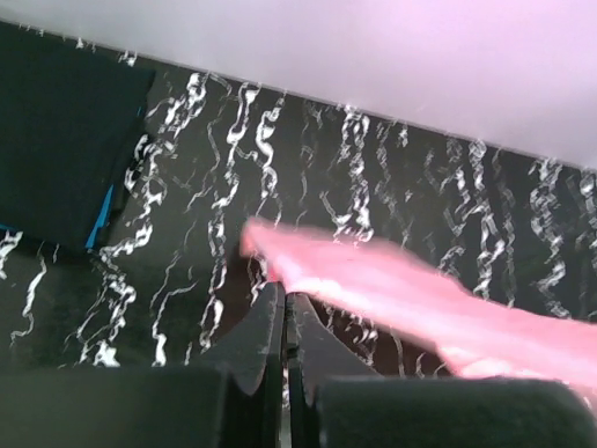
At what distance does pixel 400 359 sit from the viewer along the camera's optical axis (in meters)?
0.544

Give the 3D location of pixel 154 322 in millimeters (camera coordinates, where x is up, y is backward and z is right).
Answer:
(-109, -494, -160)

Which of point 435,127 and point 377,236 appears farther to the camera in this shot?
point 435,127

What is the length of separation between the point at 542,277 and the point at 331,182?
350 millimetres

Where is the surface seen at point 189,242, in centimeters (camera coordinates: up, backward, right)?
(-2.2, -54.1, -13.2)

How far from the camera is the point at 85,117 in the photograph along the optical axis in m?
0.489

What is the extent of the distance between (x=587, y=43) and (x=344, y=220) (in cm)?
36.6

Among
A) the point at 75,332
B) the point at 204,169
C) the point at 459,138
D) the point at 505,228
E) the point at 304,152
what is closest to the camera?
the point at 75,332

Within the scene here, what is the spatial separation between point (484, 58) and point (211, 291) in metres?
0.455

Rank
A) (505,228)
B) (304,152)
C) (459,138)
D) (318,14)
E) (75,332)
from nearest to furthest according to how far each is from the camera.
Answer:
(75,332) → (318,14) → (304,152) → (505,228) → (459,138)

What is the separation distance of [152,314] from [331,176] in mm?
302

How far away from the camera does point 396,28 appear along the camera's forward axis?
558mm

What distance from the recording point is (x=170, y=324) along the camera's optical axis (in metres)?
0.498

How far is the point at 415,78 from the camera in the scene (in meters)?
0.631

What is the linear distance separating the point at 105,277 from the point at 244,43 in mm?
343

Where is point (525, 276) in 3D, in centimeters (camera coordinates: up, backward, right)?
(-7.7, -66.6, 33.7)

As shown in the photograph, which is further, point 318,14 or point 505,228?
point 505,228

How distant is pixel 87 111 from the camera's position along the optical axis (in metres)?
0.492

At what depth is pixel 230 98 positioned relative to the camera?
0.640 m

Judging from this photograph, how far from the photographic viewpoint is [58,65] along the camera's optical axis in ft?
1.667

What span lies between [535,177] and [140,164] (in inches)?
24.40

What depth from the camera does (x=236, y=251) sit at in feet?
1.816

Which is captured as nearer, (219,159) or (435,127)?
(219,159)
